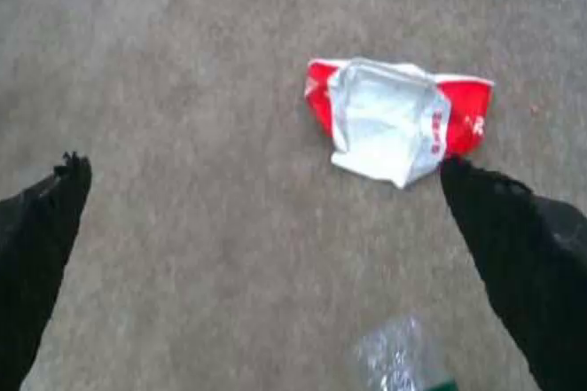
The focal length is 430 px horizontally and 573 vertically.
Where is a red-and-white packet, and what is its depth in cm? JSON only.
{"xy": [395, 119], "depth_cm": 36.0}
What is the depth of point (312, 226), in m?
0.378
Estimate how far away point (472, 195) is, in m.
0.108
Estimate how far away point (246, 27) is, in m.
0.497
